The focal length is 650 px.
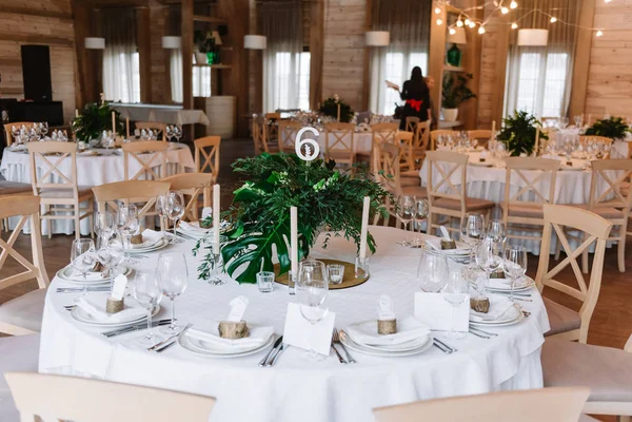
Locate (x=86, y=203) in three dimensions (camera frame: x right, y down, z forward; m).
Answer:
(-2.33, -0.08, 6.59)

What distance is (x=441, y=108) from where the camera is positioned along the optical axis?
12.0 meters

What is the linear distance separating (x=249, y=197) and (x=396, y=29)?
1283cm

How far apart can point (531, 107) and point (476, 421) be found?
12427mm

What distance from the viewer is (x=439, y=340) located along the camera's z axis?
6.72ft

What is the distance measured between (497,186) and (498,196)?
0.32 ft

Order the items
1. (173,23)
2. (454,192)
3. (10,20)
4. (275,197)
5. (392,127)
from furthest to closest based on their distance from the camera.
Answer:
(173,23)
(10,20)
(392,127)
(454,192)
(275,197)

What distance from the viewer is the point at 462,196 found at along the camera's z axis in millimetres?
5617

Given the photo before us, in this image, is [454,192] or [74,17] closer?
[454,192]

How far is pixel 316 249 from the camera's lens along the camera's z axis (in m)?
3.06

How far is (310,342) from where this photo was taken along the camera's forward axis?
76.5 inches

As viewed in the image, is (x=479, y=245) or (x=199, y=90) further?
(x=199, y=90)

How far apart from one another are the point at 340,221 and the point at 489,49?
10781 mm

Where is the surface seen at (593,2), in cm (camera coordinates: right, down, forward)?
(484, -362, 1130)

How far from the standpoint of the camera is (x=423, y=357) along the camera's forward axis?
1.92m

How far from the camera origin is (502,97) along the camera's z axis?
12555 millimetres

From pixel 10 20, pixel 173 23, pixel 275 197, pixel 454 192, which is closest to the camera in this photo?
pixel 275 197

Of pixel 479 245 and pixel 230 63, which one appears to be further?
pixel 230 63

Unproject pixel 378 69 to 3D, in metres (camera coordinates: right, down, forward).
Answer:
(1.43, -3.23, 14.78)

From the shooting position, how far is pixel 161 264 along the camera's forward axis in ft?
6.76

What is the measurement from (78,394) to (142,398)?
145 mm

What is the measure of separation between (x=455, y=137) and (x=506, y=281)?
5.31 metres

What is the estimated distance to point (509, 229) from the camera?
19.9ft
